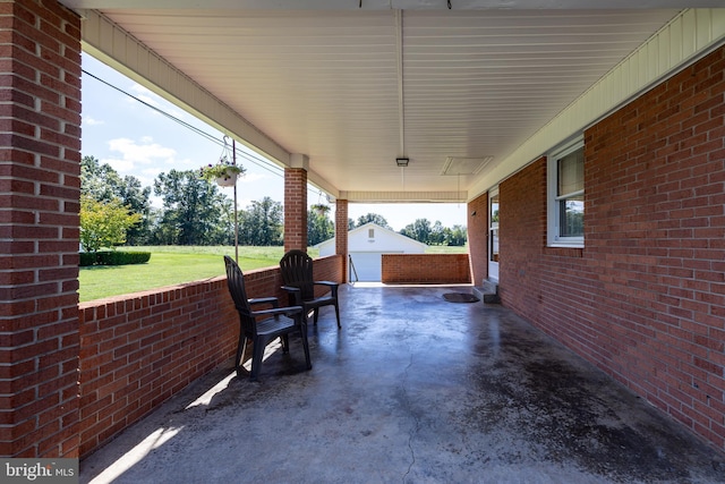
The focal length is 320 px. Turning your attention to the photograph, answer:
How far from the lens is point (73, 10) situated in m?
1.73

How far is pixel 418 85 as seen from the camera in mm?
3129

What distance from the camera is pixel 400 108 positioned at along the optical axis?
367 centimetres

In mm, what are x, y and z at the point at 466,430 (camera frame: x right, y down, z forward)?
(695, 1260, 2160)

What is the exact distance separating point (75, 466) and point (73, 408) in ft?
1.04

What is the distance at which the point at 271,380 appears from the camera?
9.70ft

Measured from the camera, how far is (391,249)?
2645 centimetres

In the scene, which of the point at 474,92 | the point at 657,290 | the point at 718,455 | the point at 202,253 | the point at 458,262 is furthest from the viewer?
the point at 202,253

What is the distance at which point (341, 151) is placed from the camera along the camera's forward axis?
18.0ft

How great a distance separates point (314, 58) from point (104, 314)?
240 centimetres

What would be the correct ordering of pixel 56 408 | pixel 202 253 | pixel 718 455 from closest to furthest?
1. pixel 56 408
2. pixel 718 455
3. pixel 202 253

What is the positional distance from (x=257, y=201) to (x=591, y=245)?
145 ft

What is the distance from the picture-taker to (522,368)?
3.20m

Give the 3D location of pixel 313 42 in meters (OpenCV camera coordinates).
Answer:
(-0.38, -1.52, 2.46)

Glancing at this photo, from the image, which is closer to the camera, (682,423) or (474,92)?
(682,423)

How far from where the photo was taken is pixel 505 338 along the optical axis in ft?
13.9

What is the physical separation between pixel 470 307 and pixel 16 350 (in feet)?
19.9

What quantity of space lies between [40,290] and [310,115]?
10.1 ft

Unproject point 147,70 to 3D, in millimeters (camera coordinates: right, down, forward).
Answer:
(-1708, -1361, 2564)

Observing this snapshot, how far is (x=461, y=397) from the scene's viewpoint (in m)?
2.61

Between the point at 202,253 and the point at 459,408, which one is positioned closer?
the point at 459,408

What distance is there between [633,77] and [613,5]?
53.6 inches

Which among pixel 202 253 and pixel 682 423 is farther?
pixel 202 253
